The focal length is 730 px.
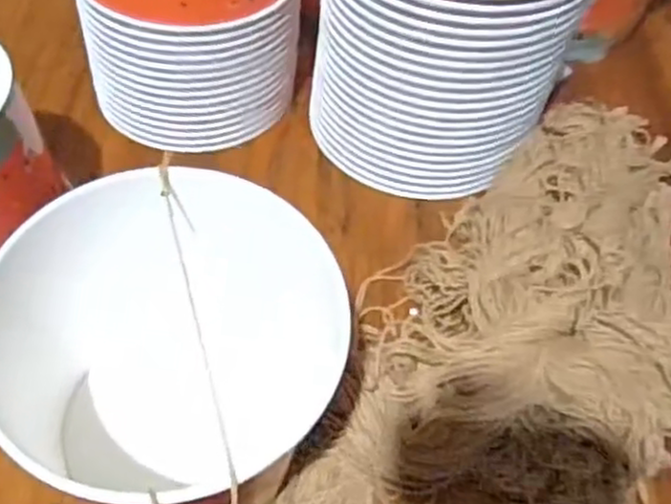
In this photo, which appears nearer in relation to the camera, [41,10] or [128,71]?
[128,71]

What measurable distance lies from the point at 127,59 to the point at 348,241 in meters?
0.20

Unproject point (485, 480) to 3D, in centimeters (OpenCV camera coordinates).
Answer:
(7.4, 11.9, 40.9)

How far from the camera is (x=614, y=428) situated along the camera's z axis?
0.40 m

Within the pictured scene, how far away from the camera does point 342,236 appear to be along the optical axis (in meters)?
0.52

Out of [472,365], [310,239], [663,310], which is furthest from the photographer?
[663,310]

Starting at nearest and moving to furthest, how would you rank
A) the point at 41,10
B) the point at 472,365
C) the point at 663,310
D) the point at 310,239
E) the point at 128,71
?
1. the point at 310,239
2. the point at 472,365
3. the point at 663,310
4. the point at 128,71
5. the point at 41,10

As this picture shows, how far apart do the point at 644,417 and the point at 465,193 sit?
0.636ft

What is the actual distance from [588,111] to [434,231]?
0.499 feet

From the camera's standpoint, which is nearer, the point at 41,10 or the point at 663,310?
the point at 663,310

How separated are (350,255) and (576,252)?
14.0cm

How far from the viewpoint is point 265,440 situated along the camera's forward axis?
28.4cm

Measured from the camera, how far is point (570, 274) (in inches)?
17.43

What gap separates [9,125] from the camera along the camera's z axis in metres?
0.38

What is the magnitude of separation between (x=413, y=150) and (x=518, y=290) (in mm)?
145

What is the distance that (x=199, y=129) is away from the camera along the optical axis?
0.53 meters

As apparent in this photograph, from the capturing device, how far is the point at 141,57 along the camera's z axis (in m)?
0.49

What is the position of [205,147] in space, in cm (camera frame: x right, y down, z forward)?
(-10.2, -8.1, 54.4)

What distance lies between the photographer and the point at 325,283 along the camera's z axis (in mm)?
333

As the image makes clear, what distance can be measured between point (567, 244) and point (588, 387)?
9.0 cm

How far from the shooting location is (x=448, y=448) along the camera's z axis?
1.361ft

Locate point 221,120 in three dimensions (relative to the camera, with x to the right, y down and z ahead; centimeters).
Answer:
(-8.9, -10.1, 53.6)

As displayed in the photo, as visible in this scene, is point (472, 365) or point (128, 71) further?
point (128, 71)
